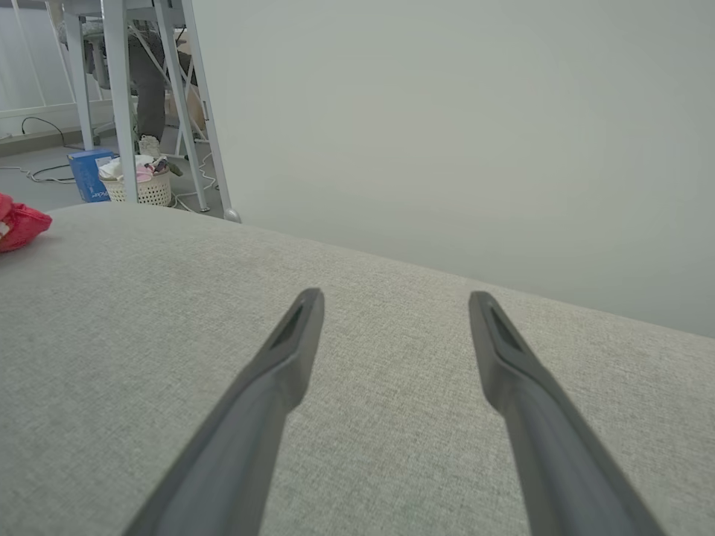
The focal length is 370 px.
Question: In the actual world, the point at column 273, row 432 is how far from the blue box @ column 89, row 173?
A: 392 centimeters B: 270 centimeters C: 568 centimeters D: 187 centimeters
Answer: D

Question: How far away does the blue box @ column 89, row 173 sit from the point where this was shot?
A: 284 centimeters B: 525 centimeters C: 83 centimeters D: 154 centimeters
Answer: D

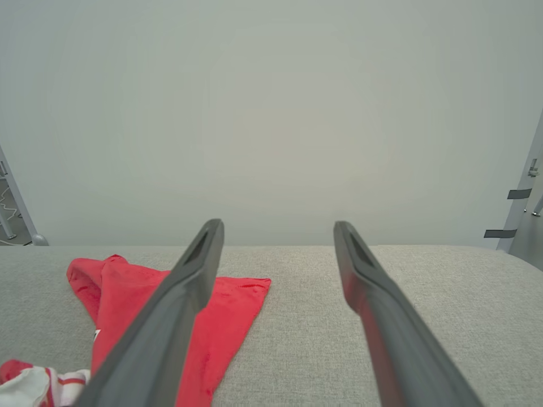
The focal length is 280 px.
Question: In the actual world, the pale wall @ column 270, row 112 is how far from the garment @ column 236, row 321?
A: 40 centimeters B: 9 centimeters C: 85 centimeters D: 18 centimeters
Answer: A

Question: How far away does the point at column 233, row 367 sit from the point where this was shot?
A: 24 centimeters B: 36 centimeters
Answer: A

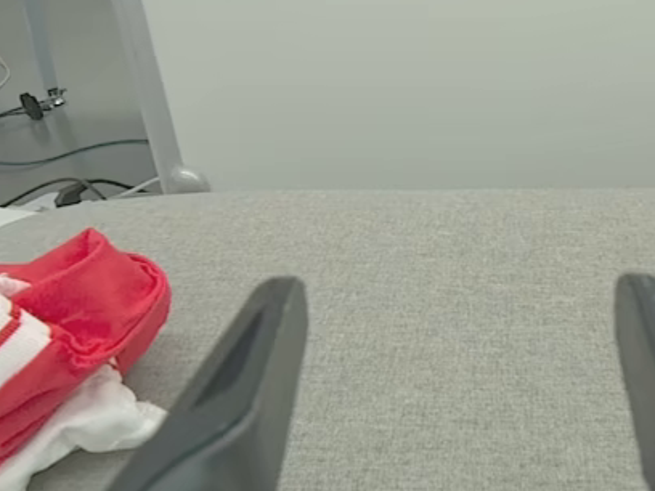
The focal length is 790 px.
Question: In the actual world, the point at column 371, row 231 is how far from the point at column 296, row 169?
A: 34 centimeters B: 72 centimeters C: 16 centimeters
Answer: A

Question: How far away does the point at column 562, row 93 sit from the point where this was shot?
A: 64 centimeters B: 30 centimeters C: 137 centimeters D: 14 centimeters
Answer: A

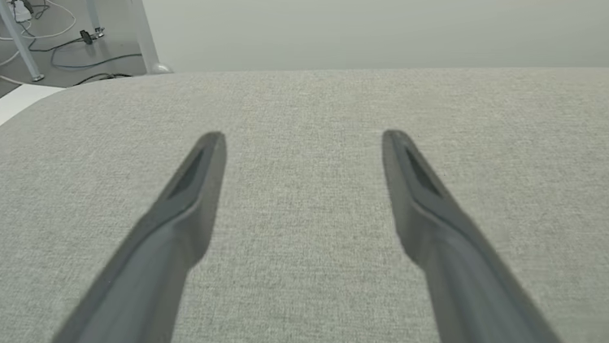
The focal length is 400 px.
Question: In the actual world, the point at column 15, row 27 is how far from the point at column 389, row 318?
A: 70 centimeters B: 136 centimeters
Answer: B

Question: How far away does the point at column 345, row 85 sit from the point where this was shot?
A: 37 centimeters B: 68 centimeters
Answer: A

